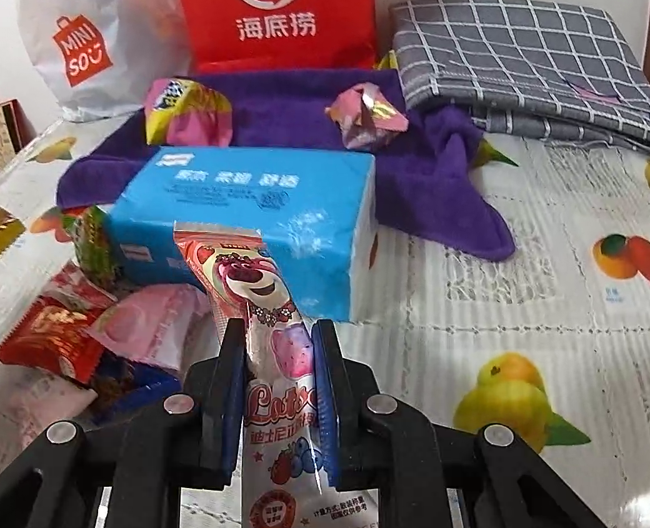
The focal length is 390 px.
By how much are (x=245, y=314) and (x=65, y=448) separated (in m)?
0.07

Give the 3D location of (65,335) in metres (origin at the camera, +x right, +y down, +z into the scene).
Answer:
(-0.134, 0.041, 0.165)

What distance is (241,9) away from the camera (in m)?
0.36

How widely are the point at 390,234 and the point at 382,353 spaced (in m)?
0.09

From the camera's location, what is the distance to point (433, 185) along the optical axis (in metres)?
0.24

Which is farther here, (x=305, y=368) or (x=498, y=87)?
(x=498, y=87)

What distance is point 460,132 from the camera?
0.28 m

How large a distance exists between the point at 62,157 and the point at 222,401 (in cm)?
46.1

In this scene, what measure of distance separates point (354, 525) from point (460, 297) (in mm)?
164

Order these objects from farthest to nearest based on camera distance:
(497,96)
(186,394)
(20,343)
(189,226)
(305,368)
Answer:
(497,96)
(20,343)
(189,226)
(305,368)
(186,394)

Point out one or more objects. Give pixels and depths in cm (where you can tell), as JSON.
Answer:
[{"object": "bench", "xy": [585, 245], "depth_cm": 23.8}, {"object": "slim pink packet", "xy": [273, 357], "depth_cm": 10.9}, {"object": "blue tissue pack", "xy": [248, 220]}]

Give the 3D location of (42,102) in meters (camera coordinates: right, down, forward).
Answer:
(-0.612, -0.346, 0.618)

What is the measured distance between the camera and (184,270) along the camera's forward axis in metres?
0.22

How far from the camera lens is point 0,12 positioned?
0.45 m

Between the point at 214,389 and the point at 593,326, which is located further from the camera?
the point at 593,326

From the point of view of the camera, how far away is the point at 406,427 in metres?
0.07

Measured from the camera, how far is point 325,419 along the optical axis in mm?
83

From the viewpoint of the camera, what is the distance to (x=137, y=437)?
65 millimetres
